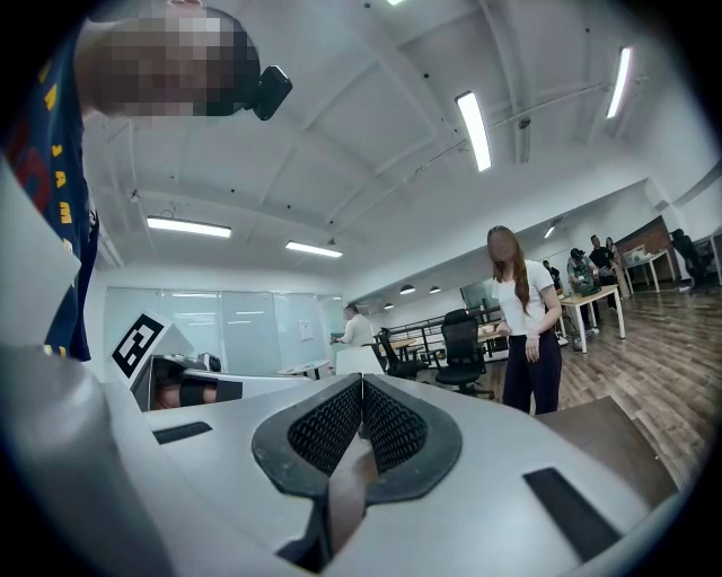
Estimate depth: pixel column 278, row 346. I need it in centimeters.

316.2 cm

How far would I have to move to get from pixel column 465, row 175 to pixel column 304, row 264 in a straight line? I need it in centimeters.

421.3 cm

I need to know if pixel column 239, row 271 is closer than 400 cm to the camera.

yes

